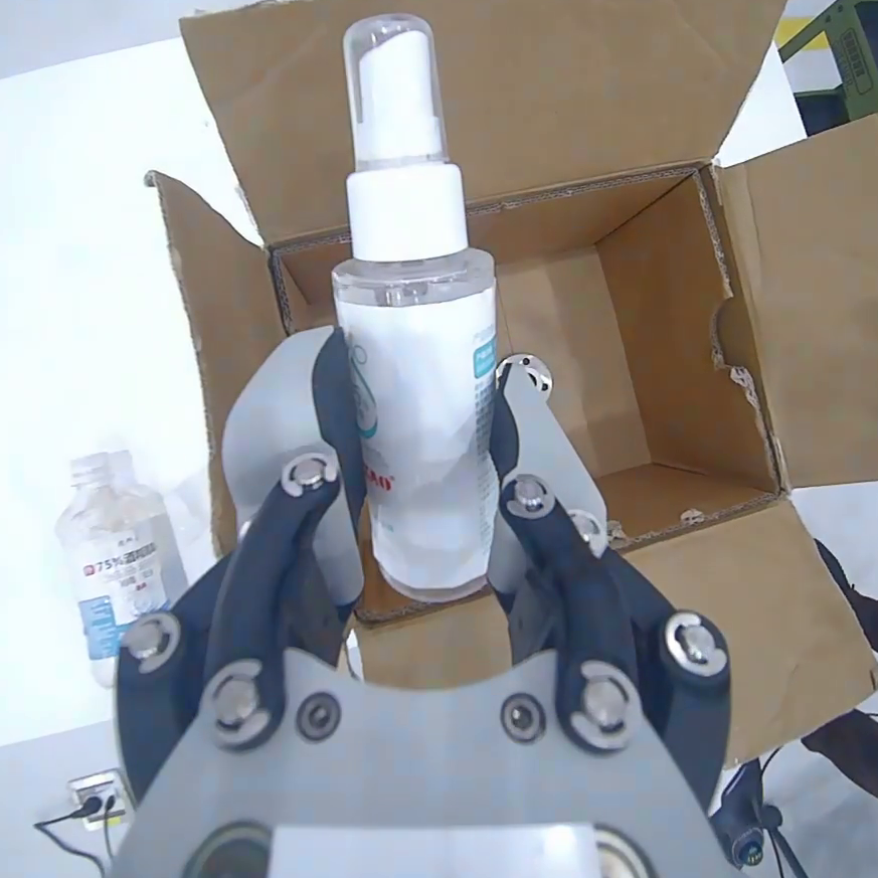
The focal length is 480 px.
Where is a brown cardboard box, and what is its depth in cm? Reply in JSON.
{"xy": [744, 334], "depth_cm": 32.7}
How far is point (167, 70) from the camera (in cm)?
43.4
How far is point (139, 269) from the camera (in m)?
0.425
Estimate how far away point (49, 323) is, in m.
0.414
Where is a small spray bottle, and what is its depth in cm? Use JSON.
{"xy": [413, 294], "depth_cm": 10.2}
